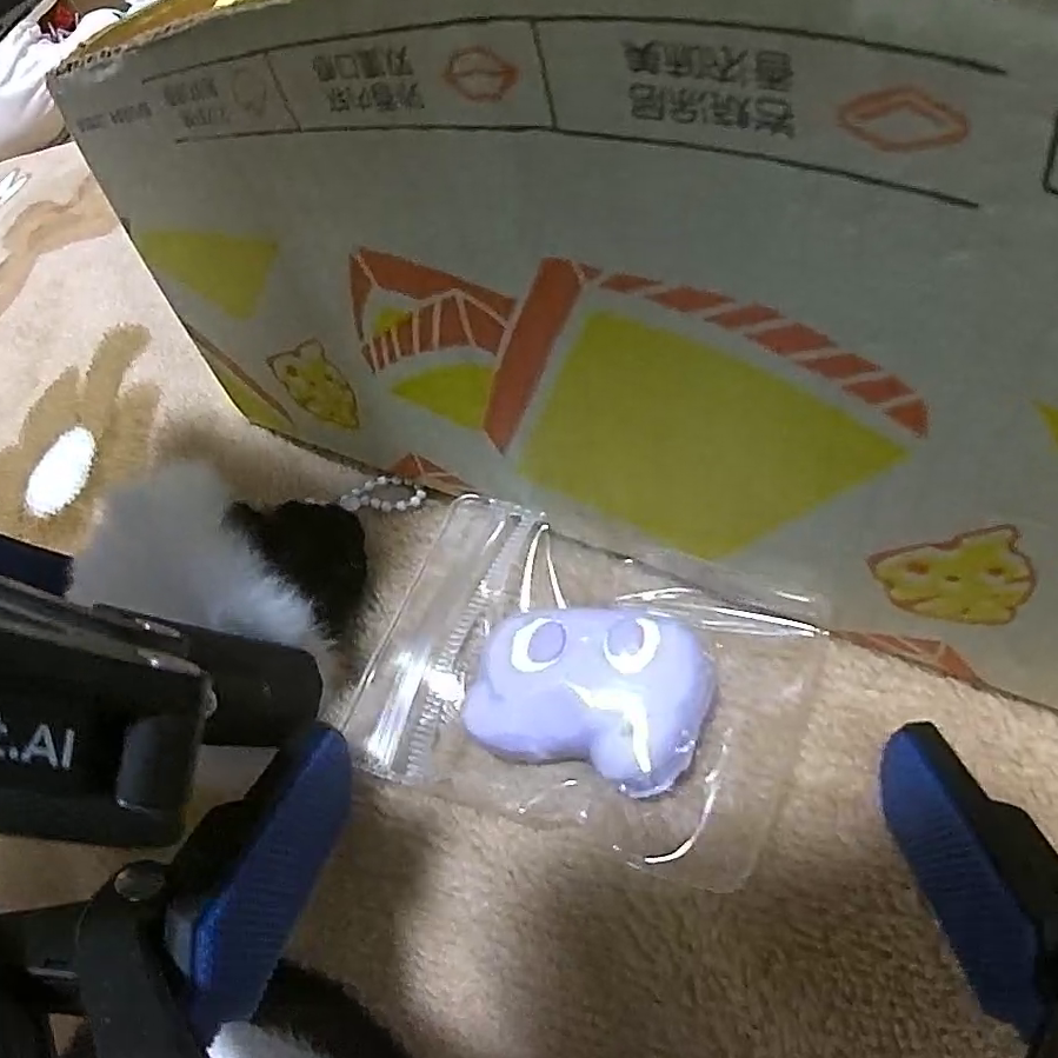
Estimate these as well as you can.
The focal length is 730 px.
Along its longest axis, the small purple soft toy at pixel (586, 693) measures 4.0 cm.
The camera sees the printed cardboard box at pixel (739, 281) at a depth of 7.3 cm.
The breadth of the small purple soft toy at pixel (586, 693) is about 2.7 cm.
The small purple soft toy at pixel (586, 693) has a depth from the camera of 11.4 cm.
